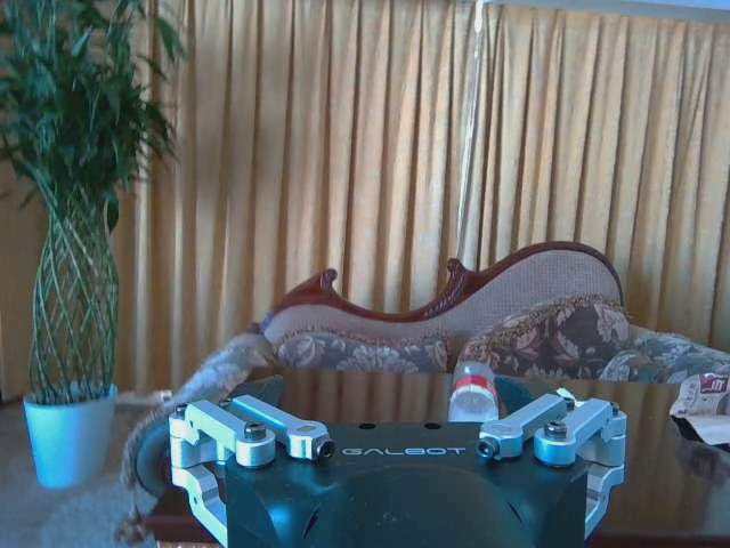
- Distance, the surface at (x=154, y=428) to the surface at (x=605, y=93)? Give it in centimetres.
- Going straight from the surface at (x=154, y=428) to the surface at (x=605, y=93) covers 276.5 centimetres.
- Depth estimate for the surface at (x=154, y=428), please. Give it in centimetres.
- Measured from the camera, the surface at (x=154, y=428) is 110.2 centimetres away.
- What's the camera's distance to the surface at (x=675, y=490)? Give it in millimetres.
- Measured from the camera, the surface at (x=675, y=490) is 493 millimetres away.
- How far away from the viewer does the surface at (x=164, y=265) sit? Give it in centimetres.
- The z-distance from the camera to the surface at (x=164, y=265) is 247.1 centimetres.
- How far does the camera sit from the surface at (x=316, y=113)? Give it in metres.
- The surface at (x=316, y=113) appears at a camera distance of 2.438 metres.
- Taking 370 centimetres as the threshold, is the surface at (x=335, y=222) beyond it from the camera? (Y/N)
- N
